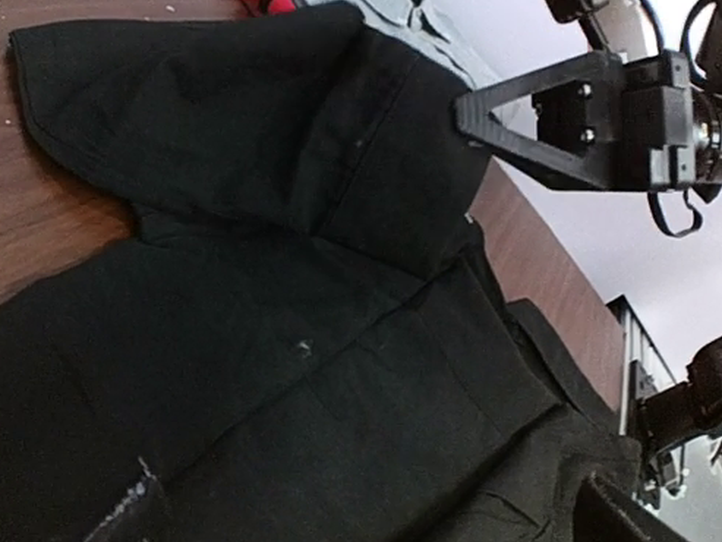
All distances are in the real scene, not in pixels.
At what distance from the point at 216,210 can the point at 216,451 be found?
11.1cm

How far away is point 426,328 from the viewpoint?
303 millimetres

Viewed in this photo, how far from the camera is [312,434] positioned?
0.700ft

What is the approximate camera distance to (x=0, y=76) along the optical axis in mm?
194

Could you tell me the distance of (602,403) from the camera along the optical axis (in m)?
0.386

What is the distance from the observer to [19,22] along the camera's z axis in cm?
21.6

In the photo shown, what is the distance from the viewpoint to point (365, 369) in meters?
0.255

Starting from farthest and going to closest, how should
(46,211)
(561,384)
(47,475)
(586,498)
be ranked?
(561,384), (46,211), (47,475), (586,498)

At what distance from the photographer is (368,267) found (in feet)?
0.966

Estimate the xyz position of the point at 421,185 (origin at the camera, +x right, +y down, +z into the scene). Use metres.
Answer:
(0.027, -0.038, 0.215)

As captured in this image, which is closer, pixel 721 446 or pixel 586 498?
pixel 586 498

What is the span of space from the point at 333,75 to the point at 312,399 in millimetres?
150

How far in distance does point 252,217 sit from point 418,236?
0.264 feet

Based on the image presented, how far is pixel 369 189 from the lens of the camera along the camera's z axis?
0.218 meters

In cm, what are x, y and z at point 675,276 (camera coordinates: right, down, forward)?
(43.5, 1.0, 58.7)

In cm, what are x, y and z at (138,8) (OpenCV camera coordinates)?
(-16.0, -18.6, 29.2)

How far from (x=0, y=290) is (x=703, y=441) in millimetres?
848

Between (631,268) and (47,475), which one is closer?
(47,475)

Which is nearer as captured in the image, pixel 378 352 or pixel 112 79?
pixel 112 79

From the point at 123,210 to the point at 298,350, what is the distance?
10.6cm

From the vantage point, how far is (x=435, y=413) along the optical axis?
271 millimetres

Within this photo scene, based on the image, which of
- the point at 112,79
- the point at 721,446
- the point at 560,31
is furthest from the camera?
the point at 721,446
